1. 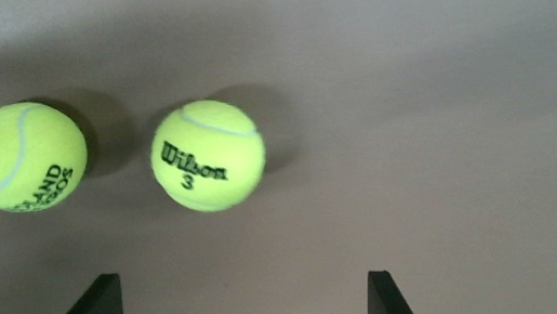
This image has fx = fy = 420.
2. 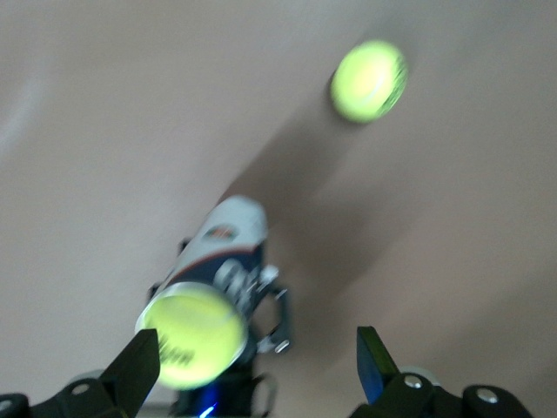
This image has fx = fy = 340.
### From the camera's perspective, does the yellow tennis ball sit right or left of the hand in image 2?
right

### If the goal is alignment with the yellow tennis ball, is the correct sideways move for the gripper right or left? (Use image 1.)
left

